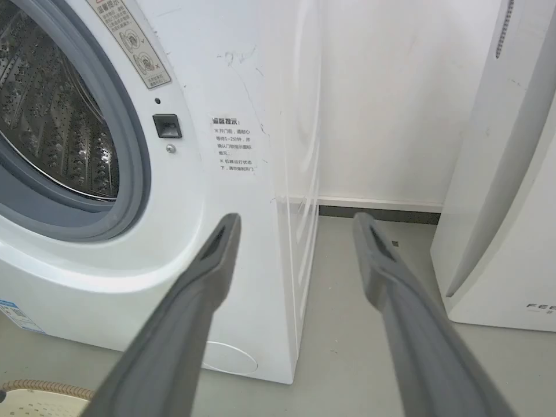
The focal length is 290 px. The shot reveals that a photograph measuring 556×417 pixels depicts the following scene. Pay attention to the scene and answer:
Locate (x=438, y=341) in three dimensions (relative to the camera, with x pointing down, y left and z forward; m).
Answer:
(0.030, -0.036, 0.062)

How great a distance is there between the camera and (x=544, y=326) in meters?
0.525

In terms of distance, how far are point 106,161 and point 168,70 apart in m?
0.461

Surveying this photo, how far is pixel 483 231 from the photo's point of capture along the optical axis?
469 millimetres

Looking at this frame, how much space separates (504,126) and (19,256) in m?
0.758

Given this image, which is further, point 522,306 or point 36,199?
point 522,306

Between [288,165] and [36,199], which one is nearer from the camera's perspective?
[288,165]

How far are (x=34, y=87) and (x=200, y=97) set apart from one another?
1.573 feet

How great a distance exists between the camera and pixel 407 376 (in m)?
0.064

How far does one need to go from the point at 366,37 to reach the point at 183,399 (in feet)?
2.353

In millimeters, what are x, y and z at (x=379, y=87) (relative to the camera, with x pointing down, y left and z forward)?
(-286, -239, 655)

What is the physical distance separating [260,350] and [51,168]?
463 mm

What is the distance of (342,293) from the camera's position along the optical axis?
2.198ft

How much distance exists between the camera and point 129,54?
232 mm

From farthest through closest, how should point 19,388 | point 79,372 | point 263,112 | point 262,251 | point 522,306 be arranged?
point 79,372 > point 522,306 > point 19,388 > point 262,251 > point 263,112

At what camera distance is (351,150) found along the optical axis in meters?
0.759

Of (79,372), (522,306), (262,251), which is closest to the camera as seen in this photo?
(262,251)

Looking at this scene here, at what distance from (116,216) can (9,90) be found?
356 mm

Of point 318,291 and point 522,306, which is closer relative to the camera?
point 522,306

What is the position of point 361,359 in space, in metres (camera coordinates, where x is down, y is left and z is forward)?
(0.297, -0.165, 0.552)

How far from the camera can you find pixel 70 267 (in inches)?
17.87

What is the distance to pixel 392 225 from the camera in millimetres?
847

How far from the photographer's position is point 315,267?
0.735 metres
